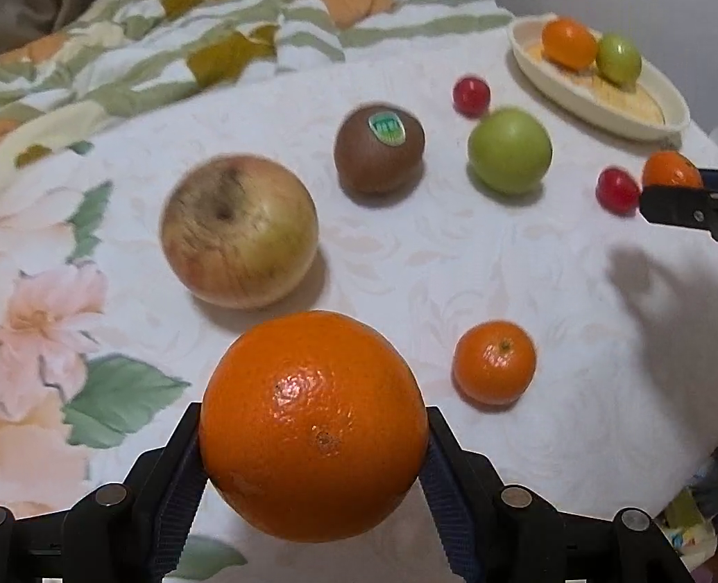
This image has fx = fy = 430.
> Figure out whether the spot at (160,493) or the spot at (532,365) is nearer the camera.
spot at (160,493)
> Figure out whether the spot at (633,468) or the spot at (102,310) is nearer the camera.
spot at (633,468)
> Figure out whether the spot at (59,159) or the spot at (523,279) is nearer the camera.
spot at (523,279)
